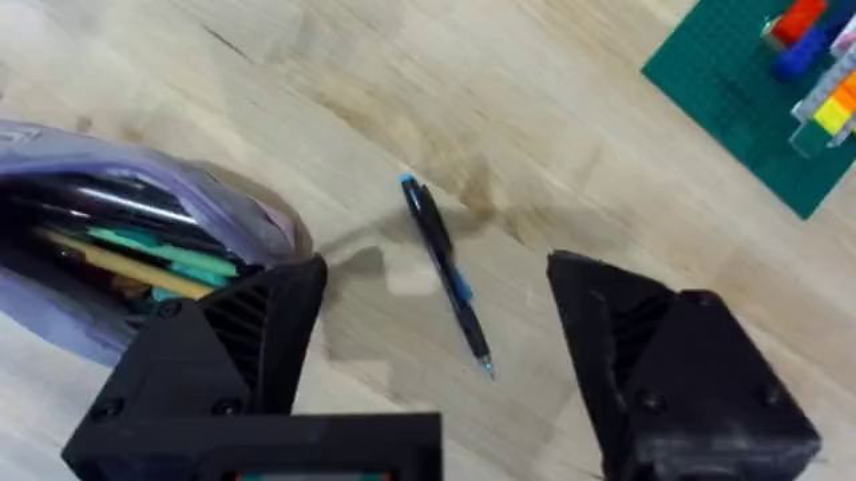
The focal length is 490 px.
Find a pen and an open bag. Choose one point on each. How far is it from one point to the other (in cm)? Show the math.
Pen: pixel (448, 279), depth ~ 32.2 cm
Open bag: pixel (127, 234), depth ~ 27.7 cm
Difference across the image ~ 18.6 cm
Depth difference = 32.2 - 27.7 = 4.5 cm
Total distance = sqrt(difference across the image**2 + depth difference**2) = sqrt(18.6**2 + 4.5**2) = 19.1 cm
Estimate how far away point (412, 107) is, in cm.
32.4
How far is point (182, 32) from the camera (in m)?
0.312
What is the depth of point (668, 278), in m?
0.339
